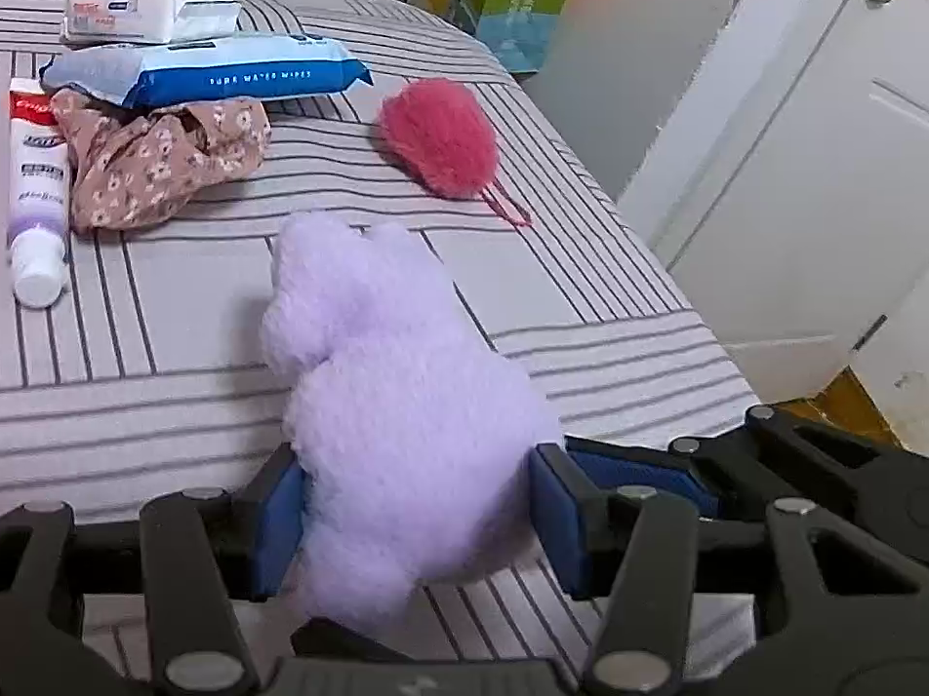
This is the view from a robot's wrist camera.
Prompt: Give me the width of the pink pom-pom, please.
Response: 1.7 inches

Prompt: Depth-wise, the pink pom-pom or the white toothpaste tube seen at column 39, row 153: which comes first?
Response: The white toothpaste tube

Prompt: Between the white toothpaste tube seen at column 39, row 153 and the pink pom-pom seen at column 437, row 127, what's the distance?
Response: 6.7 inches

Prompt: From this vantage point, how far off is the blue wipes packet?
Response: 11.0 inches

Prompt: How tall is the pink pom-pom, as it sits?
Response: 1.6 inches

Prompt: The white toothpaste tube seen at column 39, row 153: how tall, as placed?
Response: 0.7 inches

